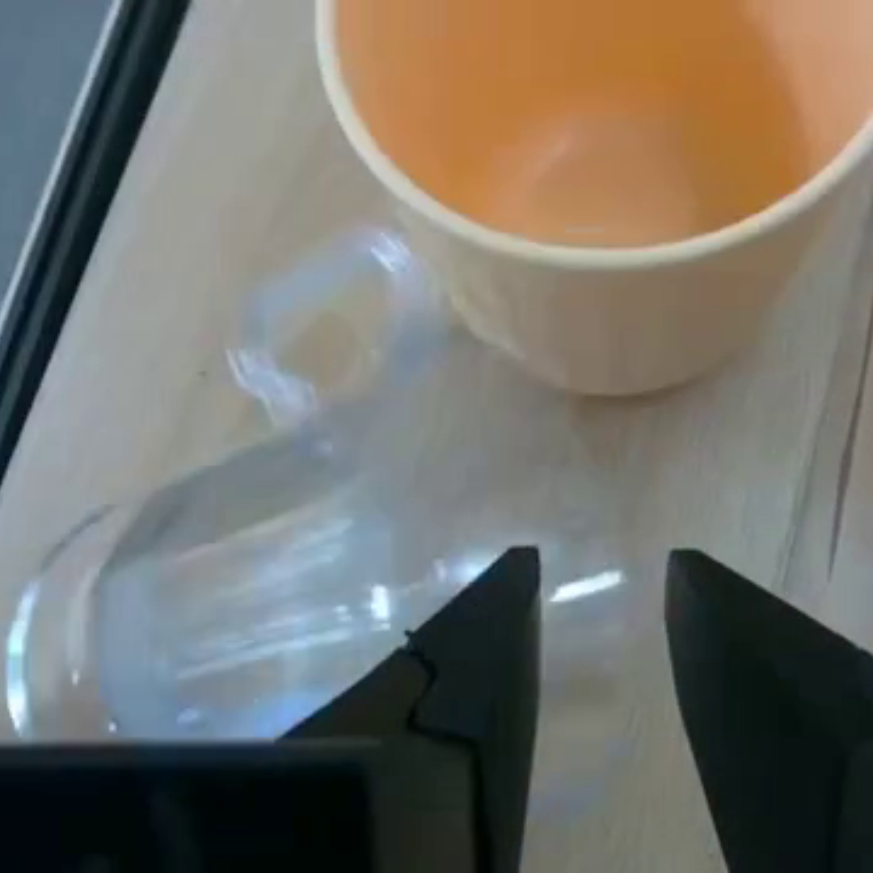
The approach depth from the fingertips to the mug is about 93 millimeters.
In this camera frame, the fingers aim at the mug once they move up.
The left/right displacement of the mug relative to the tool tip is 8 millimeters right.
